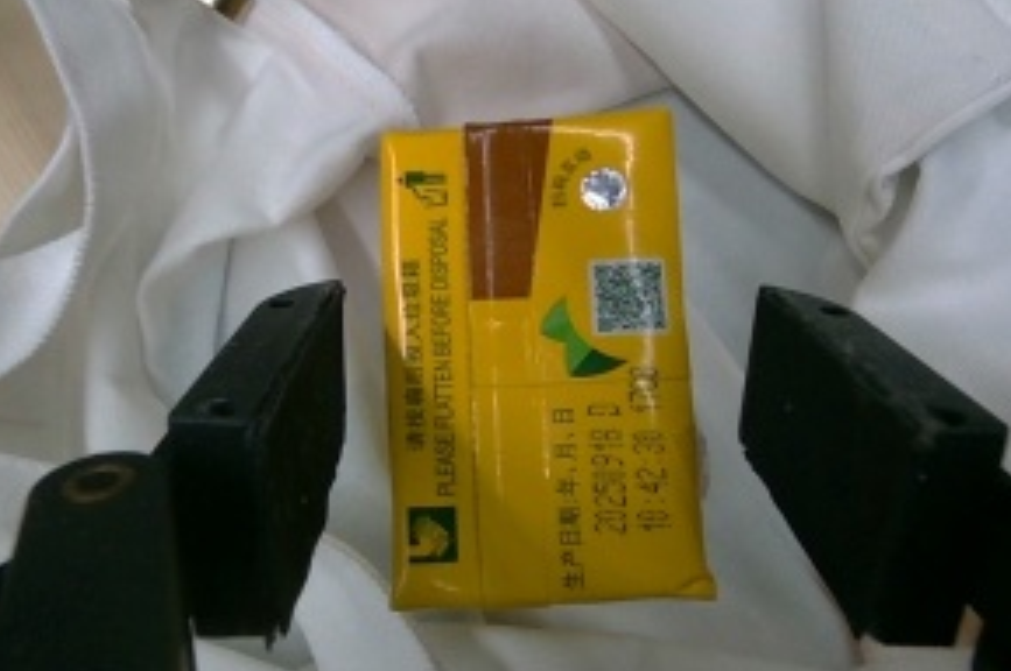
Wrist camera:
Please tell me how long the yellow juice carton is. 6.1 cm.
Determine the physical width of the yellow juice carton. 3.8 cm.
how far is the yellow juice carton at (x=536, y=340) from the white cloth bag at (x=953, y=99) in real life 11.8 cm.
